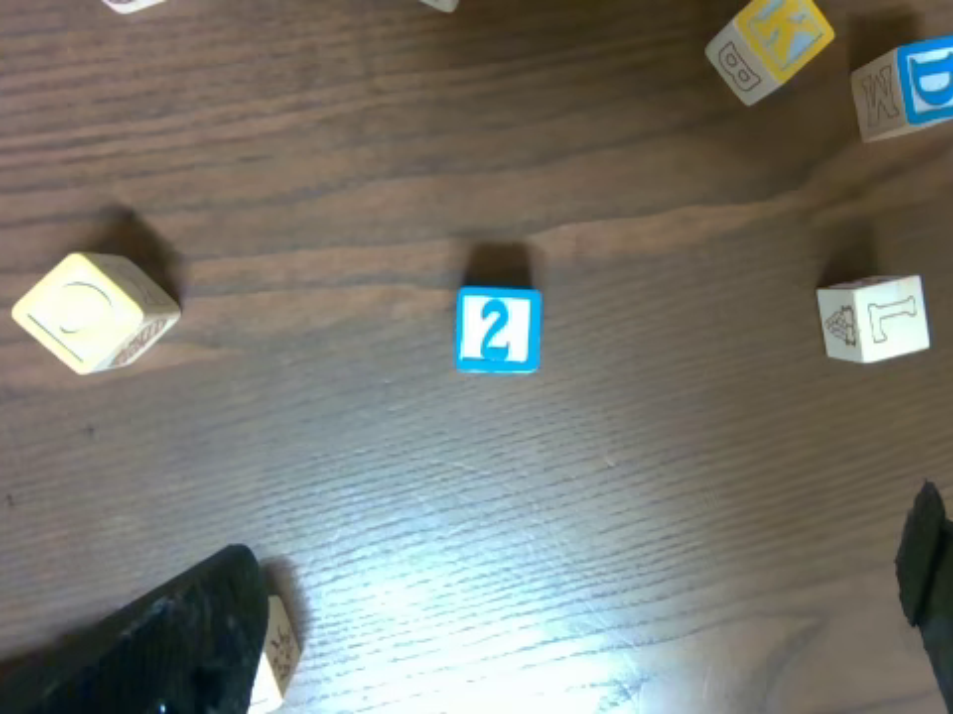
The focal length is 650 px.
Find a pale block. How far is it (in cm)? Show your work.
Pixel: (96, 310)
Edge pixels: (54, 354), (139, 270)
Span in pixels = √((139 - 54)² + (354 - 270)²) = 120 px
Real span ≈ 3.8 cm
Distance = focal length × real span / span in pixels = 650 × 3.8 / 120 = 20.6 cm
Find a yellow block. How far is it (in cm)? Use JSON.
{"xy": [785, 36], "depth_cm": 23.6}
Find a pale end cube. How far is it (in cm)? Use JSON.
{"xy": [282, 653], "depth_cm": 24.8}
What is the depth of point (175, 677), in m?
0.07
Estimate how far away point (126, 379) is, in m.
0.24
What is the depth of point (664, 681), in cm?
28.7
